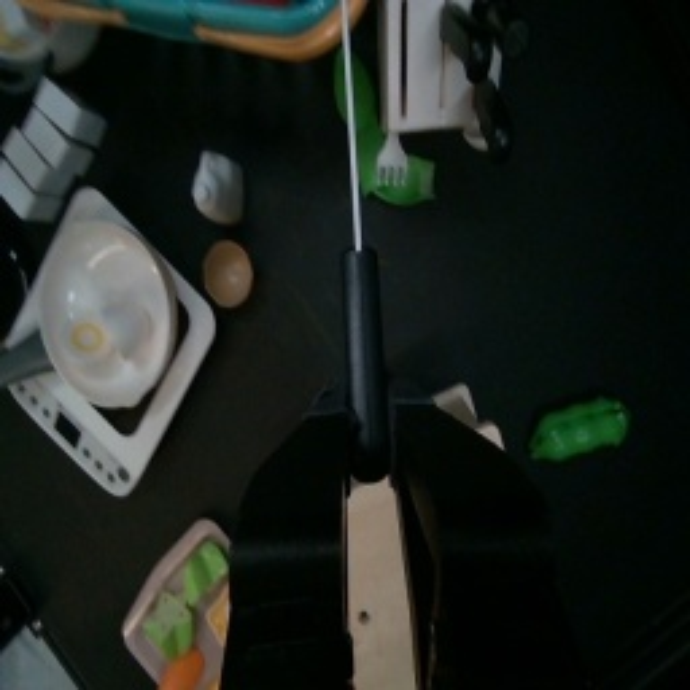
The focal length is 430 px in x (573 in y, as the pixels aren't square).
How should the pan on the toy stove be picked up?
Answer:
By its grey handle.
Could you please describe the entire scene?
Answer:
A black gripper extends over a dark surface and holds a slender metal implement by its black handle. To the left are a white pan on a white toy stove, a small brown egg-shaped object and a tray containing green and orange pieces. Green objects, a white fork and a pale block with black-handled utensils lie towards the right, and part of a teal and orange container is visible at the top.
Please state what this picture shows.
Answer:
The picture shows a black gripper holding a thin metal tool with a black handle above a dark surface on which toy kitchen items are arranged.
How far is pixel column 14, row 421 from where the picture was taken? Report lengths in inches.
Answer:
17.1 inches.
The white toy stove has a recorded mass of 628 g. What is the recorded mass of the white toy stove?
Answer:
628 g
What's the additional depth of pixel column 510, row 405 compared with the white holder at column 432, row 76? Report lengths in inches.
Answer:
Pixel column 510, row 405 is 4.8 inches farther back.
